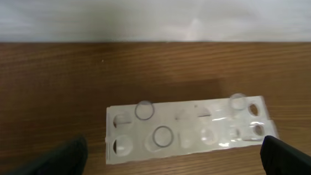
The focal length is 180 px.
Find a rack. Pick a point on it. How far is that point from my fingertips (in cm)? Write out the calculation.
Where the fingertips would meet: pixel (173, 146), depth: about 9.6 cm
Rack: pixel (187, 129), depth: about 19.0 cm
Forward = object depth - fingertip depth = 19.0 - 9.6 = 9.4 cm
Right of the fingertips: about 1.6 cm
Down from the fingertips: about 1.7 cm
Distance = sqrt(forward^2 + right^2 + down^2) = sqrt(9.4^2 + 1.6^2 + 1.7^2) = 9.7 cm
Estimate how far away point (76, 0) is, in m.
0.231
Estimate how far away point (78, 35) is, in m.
0.291
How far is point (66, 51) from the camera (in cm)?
29.2
